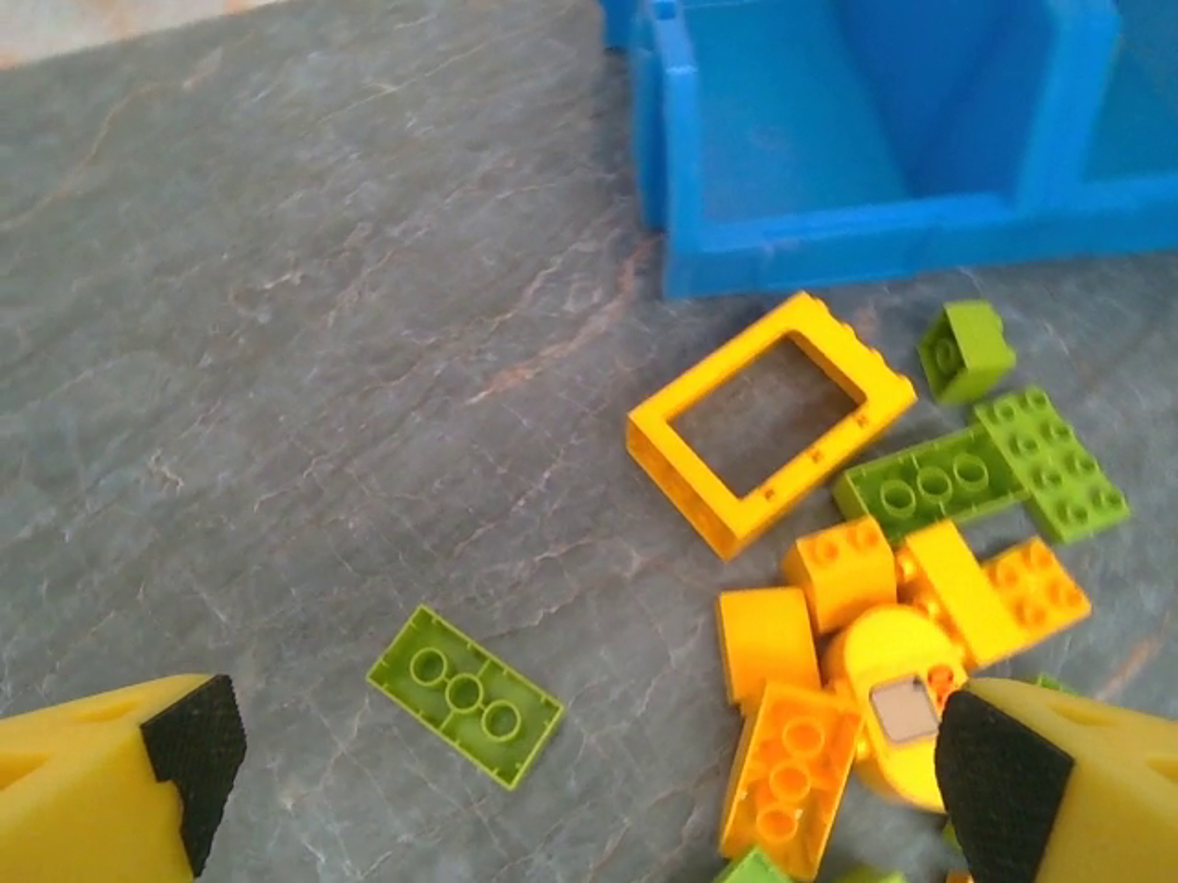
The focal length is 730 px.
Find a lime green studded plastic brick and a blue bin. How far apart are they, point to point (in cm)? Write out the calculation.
Lime green studded plastic brick: pixel (435, 672), depth ≈ 25.6 cm
Blue bin: pixel (823, 142), depth ≈ 38.0 cm
Difference in the image plane ≈ 30.0 cm
Depth difference = 38.0 - 25.6 = 12.4 cm
Straight-line distance = √(difference in the image plane² + depth difference²) = √(30.0² + 12.4²) = 32.5 cm
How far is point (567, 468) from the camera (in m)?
0.308
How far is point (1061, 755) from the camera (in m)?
0.071
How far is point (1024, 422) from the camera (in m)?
0.302
